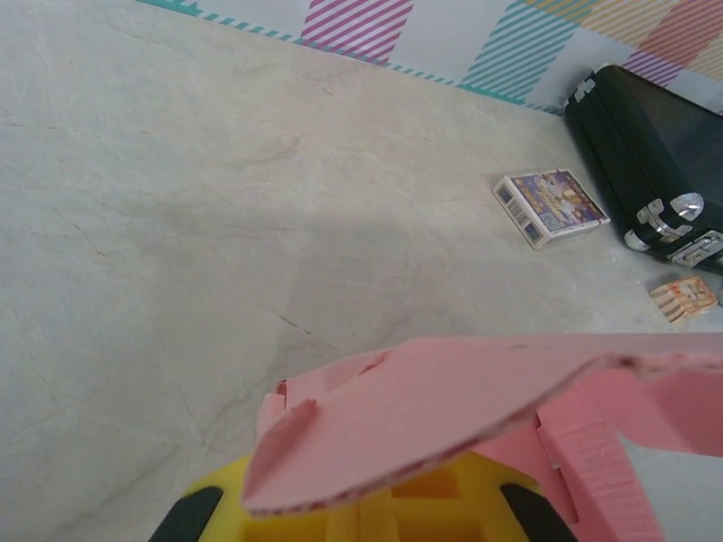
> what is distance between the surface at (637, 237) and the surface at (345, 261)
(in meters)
0.271 m.
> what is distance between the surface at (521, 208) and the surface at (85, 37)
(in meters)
0.317 m.
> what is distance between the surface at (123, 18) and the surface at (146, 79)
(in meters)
0.063 m.
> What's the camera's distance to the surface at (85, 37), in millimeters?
275 mm.
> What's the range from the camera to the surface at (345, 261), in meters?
0.257 m.
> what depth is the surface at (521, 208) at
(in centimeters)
33.5 cm.
